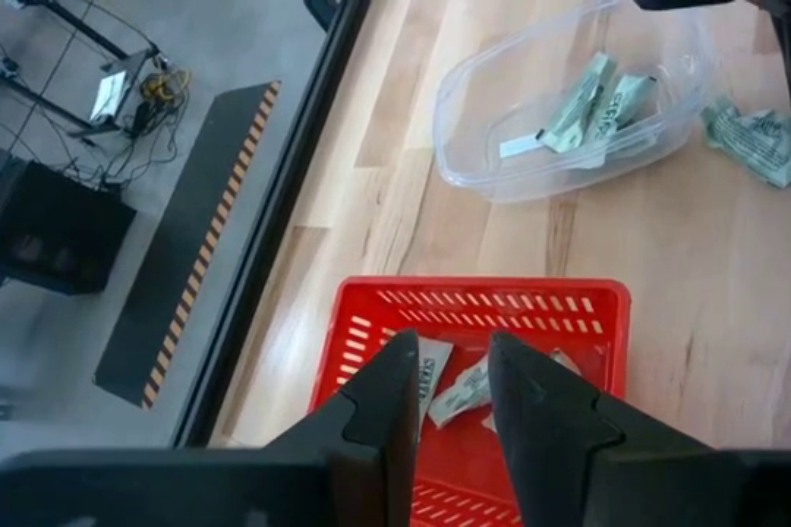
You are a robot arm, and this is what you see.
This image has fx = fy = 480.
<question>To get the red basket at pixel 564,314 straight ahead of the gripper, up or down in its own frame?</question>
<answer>Down</answer>
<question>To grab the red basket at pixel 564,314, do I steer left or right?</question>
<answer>Right</answer>
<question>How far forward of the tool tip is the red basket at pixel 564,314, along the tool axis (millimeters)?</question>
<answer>107 mm</answer>
